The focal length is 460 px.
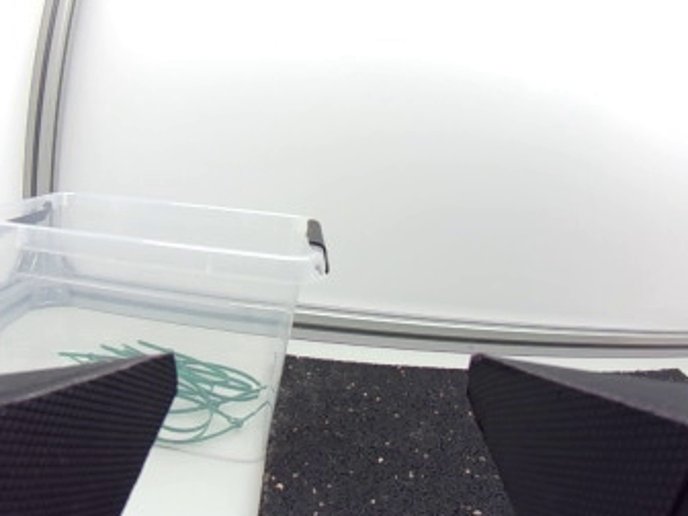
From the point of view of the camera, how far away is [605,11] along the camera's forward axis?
1.864 ft

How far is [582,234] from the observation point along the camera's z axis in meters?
0.650

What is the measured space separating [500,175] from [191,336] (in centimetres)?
48.2

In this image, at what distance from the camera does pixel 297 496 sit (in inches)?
11.56

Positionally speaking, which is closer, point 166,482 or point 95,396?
point 95,396

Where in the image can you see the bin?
[158,238]

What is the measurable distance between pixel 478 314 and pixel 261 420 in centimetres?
42.1

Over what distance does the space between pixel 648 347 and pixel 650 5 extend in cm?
57.9

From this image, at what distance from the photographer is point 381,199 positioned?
61.7cm

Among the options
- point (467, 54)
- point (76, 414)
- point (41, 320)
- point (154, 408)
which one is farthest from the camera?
point (467, 54)

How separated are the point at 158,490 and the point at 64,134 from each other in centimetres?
51.4

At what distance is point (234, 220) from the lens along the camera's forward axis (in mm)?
444

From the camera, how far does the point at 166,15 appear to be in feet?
1.748

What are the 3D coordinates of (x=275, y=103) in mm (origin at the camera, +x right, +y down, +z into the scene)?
(-88, -201, 576)

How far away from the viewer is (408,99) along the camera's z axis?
1.925 feet

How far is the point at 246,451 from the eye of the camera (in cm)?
34.2

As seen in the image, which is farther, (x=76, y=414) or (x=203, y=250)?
(x=203, y=250)

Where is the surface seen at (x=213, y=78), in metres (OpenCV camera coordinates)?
(-0.170, -0.235, 0.561)
